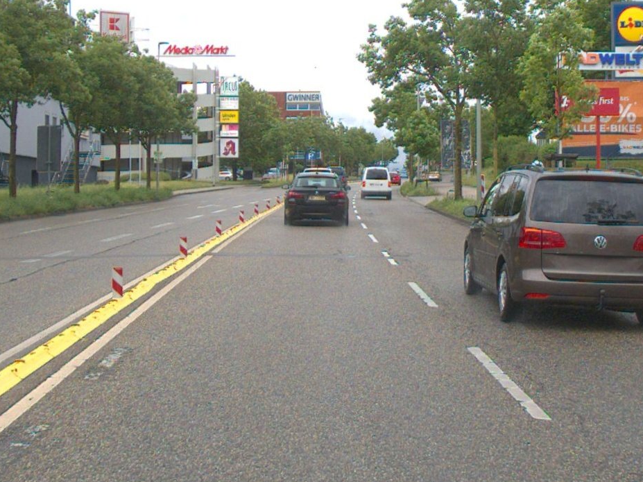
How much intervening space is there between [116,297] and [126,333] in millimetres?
1882

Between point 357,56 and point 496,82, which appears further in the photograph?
point 357,56

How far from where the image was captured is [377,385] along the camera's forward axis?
805cm

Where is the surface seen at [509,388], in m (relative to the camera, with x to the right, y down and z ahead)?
(1.33, 0.99, 7.97)

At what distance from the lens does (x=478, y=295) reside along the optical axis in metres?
14.1

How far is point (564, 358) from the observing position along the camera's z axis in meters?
9.34

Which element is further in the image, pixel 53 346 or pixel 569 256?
pixel 569 256

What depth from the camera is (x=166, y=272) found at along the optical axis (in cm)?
1588

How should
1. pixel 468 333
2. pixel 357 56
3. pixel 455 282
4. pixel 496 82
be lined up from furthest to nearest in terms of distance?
pixel 357 56 > pixel 496 82 > pixel 455 282 > pixel 468 333

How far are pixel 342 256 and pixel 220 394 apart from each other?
12.2 m

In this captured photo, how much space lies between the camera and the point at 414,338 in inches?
409

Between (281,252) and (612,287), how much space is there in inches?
403

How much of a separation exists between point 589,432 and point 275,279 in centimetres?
924

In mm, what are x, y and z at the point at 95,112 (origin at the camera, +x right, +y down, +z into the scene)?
(-11480, -6233, 56727)

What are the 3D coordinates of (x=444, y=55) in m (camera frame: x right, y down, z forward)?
(4.71, -6.74, 42.38)

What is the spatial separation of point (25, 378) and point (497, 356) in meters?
3.83

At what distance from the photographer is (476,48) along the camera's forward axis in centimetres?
3465

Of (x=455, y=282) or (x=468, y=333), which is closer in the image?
(x=468, y=333)

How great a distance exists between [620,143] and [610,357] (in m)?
51.1

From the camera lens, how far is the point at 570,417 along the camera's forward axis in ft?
23.4

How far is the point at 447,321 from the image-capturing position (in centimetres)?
1162

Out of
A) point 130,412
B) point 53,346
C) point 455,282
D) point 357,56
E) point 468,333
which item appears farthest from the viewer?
point 357,56

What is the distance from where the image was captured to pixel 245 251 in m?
20.8
